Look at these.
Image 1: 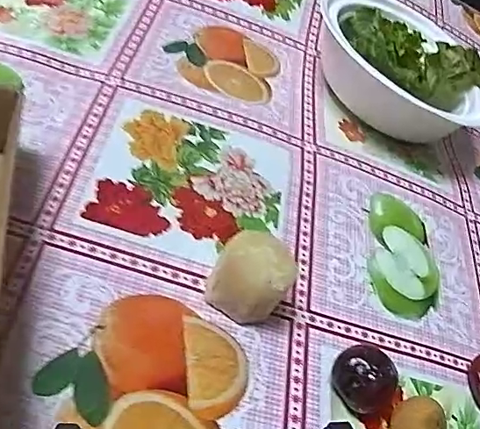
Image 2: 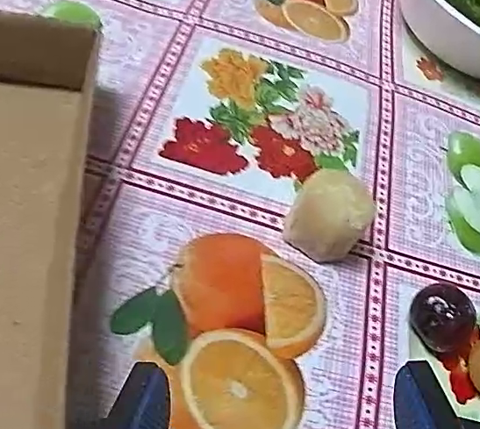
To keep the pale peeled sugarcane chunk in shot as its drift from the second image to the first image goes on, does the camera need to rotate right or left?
Left
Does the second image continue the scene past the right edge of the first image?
No
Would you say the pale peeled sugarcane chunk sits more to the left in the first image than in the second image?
Yes
